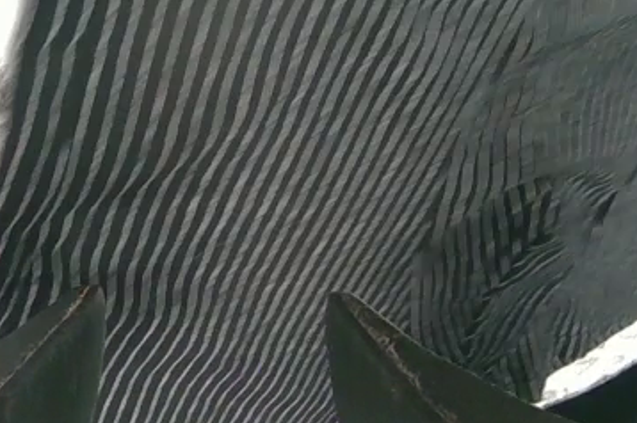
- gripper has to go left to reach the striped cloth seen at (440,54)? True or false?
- false
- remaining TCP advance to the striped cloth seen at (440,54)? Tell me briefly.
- 69 millimeters more.
